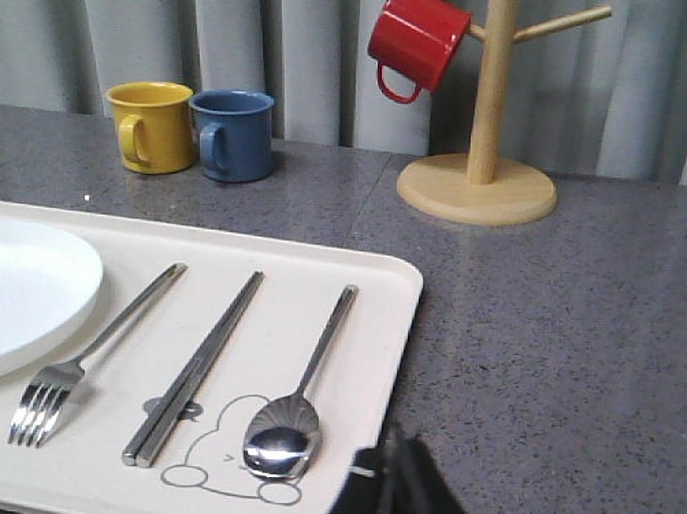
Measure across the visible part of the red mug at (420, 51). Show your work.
True size ~ 6.9 cm
Endpoints: (374, 30), (448, 64)
Apparent size = sqrt((448 - 374)**2 + (64 - 30)**2) = 81 px
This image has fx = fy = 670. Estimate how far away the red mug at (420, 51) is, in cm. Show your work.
Depth = focal length * true size / apparent size = 670 * 6.9 / 81 = 57.1 cm
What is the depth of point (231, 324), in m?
0.425
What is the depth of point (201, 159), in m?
0.607
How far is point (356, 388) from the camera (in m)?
0.381
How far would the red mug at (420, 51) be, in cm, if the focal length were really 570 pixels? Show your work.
Depth = focal length * true size / apparent size = 570 * 6.9 / 81 = 48.6 cm
